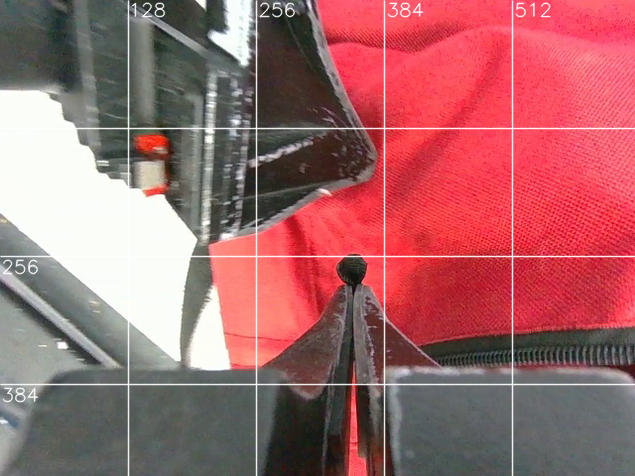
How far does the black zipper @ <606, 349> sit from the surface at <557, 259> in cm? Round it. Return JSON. {"answer_cm": 3}
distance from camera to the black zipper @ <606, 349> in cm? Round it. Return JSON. {"answer_cm": 11}
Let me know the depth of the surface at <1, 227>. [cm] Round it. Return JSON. {"answer_cm": 29}
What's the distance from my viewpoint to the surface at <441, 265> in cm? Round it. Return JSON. {"answer_cm": 16}
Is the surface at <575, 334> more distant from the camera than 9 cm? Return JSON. {"answer": true}
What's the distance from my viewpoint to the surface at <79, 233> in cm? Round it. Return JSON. {"answer_cm": 28}
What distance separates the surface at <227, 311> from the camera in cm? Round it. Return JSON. {"answer_cm": 25}
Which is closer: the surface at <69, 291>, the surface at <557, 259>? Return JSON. {"answer": "surface at <557, 259>"}
